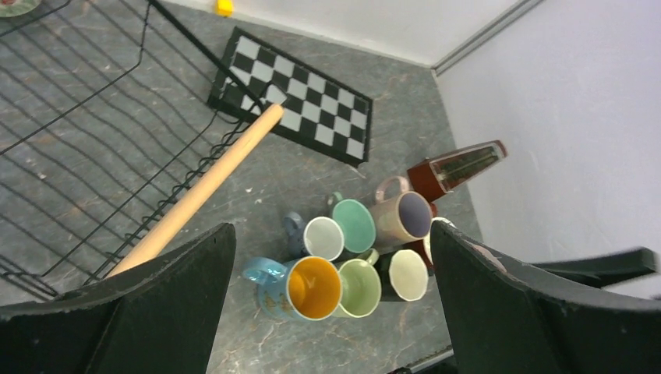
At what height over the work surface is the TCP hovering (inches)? The drop is 15.8 inches.
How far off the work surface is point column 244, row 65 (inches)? It's 1.5 inches up.
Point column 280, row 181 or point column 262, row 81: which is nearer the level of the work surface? It's point column 280, row 181.
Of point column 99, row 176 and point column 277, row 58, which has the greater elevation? It's point column 277, row 58.
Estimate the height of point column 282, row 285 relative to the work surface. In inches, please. Its height is 4.1 inches.
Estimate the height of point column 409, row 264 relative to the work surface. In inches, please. Its height is 4.2 inches.
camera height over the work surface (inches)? It's 20.7 inches up.
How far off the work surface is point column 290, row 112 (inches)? Its height is 1.5 inches.
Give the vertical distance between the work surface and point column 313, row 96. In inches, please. It's 1.5 inches up.
